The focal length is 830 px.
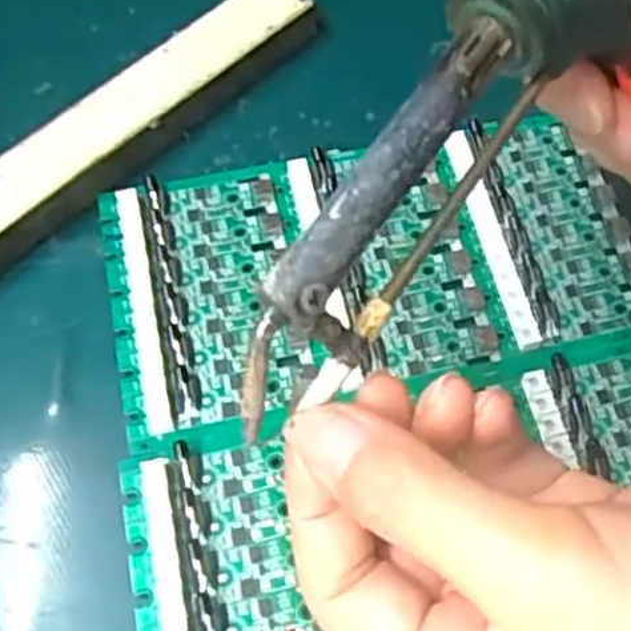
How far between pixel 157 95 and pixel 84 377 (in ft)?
0.37

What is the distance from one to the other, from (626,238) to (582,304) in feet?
0.11

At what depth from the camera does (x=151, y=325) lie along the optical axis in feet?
0.97

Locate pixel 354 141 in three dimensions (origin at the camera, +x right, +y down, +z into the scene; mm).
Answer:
(17, -69, 339)

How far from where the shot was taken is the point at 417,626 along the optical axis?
0.17 metres

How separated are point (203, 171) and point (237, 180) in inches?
0.56

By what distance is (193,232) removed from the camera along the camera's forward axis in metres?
0.32

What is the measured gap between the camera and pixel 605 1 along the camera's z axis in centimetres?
19.2

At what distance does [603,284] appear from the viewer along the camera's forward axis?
29.5cm

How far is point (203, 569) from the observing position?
0.25 metres

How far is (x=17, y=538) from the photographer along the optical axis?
270mm

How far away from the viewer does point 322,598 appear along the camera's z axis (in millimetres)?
185

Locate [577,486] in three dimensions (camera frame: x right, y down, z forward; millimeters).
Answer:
(66, 43, 202)

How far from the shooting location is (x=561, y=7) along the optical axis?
187mm

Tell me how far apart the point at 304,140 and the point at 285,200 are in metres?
0.03

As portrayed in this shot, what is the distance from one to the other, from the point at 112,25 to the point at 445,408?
26.9 centimetres

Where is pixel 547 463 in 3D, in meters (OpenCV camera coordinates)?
(0.060, 0.038, 0.207)
